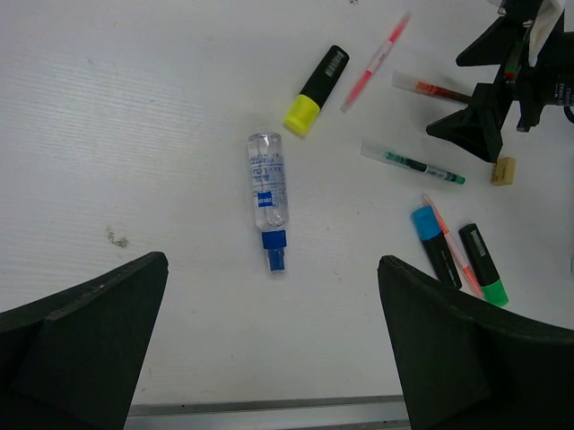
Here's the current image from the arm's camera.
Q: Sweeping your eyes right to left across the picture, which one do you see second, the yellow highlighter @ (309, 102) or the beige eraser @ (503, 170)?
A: the yellow highlighter
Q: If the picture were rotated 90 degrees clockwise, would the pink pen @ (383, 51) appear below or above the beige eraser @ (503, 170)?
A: above
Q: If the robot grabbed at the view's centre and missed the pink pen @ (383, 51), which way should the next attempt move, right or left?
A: right
